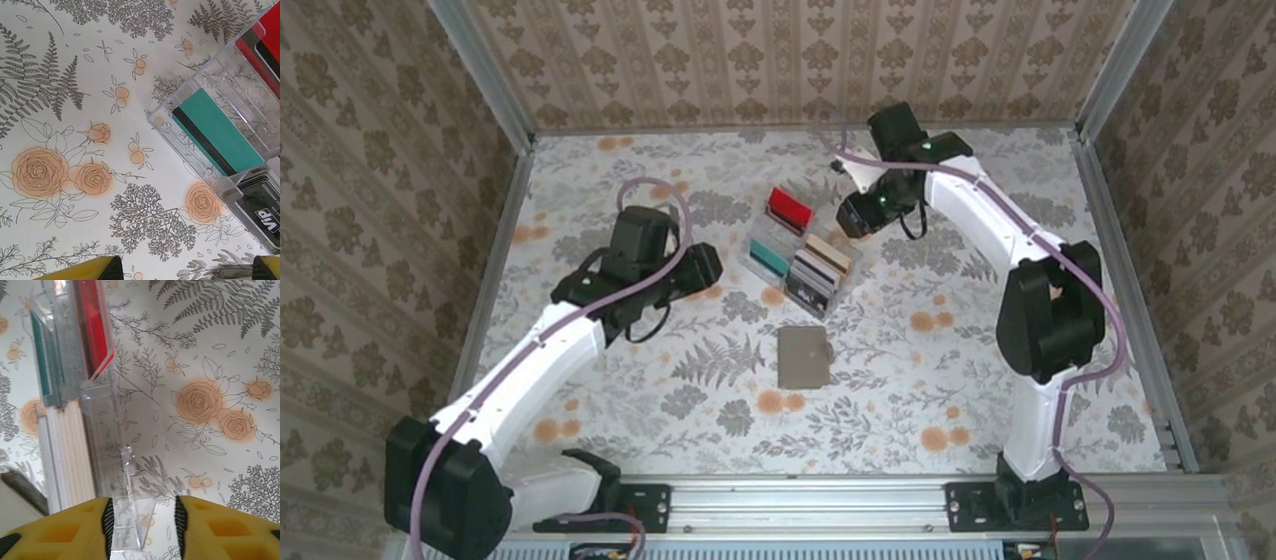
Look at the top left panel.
1. Where does the black VIP card near x=274, y=214 sit laterally compared with the fingertips?
Right by 3.3 inches
2. Along the gripper's forward direction, how far do the fingertips have left to the black VIP card near x=274, y=214?
6.2 inches
3. If the gripper were to line up with the teal credit card near x=213, y=131, would it shift left or right?
Right
4. Depth reading at the teal credit card near x=213, y=131?
10.4 inches
